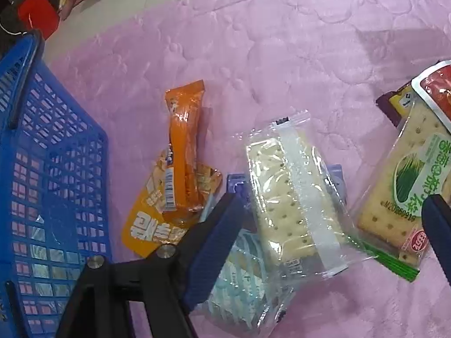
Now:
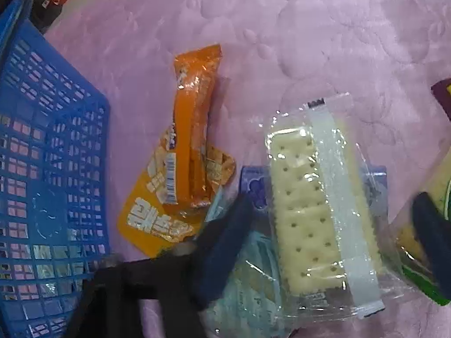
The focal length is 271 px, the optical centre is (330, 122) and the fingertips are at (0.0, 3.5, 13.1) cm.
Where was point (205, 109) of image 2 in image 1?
[194, 134]
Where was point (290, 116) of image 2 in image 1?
[262, 132]
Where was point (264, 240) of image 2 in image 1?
[250, 233]
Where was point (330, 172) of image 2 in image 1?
[296, 169]
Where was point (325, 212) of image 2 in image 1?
[294, 198]
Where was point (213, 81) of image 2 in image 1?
[199, 110]
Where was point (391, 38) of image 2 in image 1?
[341, 65]
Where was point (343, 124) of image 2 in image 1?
[304, 133]
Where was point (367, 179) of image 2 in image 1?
[326, 175]
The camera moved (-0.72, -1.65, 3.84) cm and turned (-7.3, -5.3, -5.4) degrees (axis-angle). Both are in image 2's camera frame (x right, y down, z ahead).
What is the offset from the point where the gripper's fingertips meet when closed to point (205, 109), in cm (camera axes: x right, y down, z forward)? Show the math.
Same point in image 1: (194, 134)
Lens distortion: noticeable, but triangulation still works here
With the camera's turn undone = (194, 134) rotated by (7.3, 5.3, 5.4) degrees = (225, 88)
Parallax in y = 88 - 109 = -21 px
Pixels from centre = 88 - 122 = -34 px
Depth = (focal length * move down - pixels from centre * move ahead) / parallax = (271 * (-1.65) - (-34) * 3.84) / (-21) = (-447.15 - (-130.56)) / (-21) = -316.59 / (-21) = 15.1 cm
Right of the camera ~ -7.5 cm
Down from the camera ~ -0.8 cm
Offset = (right, down, depth) - fingertips = (-7.5, -0.8, 15.1) - (0.0, 3.5, 13.1) = (-7.5, -4.3, 2.0) cm
Between the fingers? no
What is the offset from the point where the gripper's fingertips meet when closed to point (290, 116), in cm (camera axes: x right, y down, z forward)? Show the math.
Same point in image 1: (262, 132)
Lens distortion: small
With the camera's turn undone = (262, 132) rotated by (7.3, 5.3, 5.4) degrees = (289, 92)
Parallax in y = 92 - 116 = -24 px
Pixels from centre = 92 - 122 = -30 px
Depth = (focal length * move down - pixels from centre * move ahead) / parallax = (271 * (-1.65) - (-30) * 3.84) / (-24) = (-447.15 - (-115.2)) / (-24) = -331.95 / (-24) = 13.8 cm
Right of the camera = (x - centre x) * depth / focal length = (290 - 330) * 13.8 / 271 = -2.0 cm
Down from the camera = (y - centre y) * depth / focal length = (116 - 122) * 13.8 / 271 = -0.3 cm
Offset = (right, down, depth) - fingertips = (-2.0, -0.3, 13.8) - (0.0, 3.5, 13.1) = (-2.0, -3.8, 0.7) cm
Between the fingers? no
